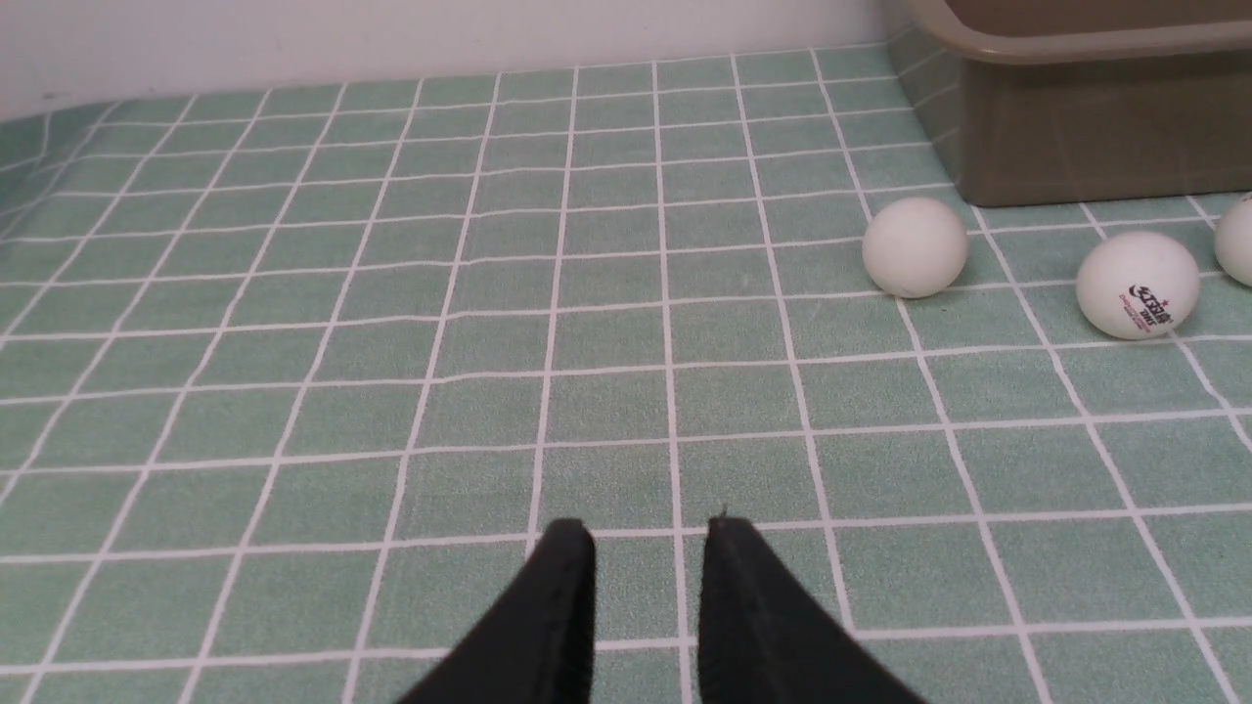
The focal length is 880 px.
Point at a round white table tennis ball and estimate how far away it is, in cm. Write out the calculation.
Position in the image: (1137, 289)
Endpoints: (1138, 231), (1138, 339)
Apparent size = 339 - 231 = 108 px
Physical size ≈ 4.0 cm
Distance from the camera = focal length * physical size / apparent size = 880 * 4.0 / 108 = 32.6 cm
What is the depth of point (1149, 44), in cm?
32.1
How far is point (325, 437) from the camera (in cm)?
33.1
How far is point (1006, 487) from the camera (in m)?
0.29
